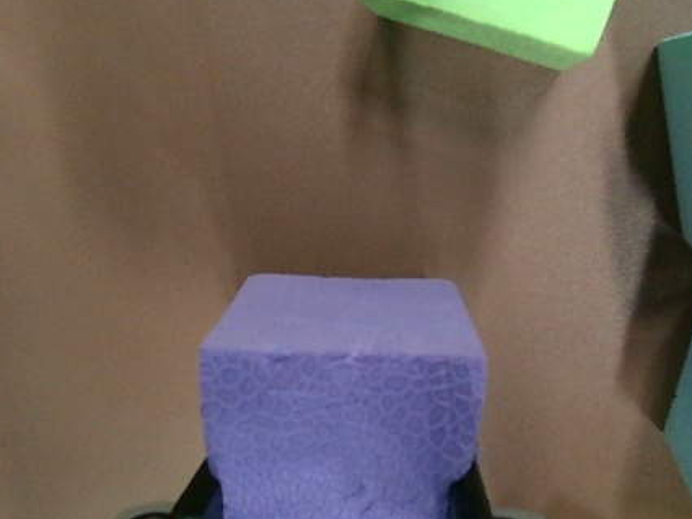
[request] If you stretched a string from the spot at (378, 96) straight to the spot at (372, 418), how long would it be?
[reply] 4.5 inches
[request] Depth estimate for the spot at (49, 77), please.
[reply] 8.9 inches
[request] Please compute the straight-line distance between the spot at (246, 352) and the spot at (490, 295).
[reply] 4.3 inches
[request] Is the spot at (505, 134) more in the foreground than the spot at (246, 352)?
[reply] nope
[request] Find the depth of the spot at (378, 96).
[reply] 8.0 inches
[request] need distance the spot at (505, 134) to the spot at (49, 77)
[reply] 6.3 inches
[request] The spot at (372, 418) is how far from the camera?
[reply] 5.0 inches
[request] Depth of the spot at (567, 361) from the viewer?
[reply] 8.3 inches
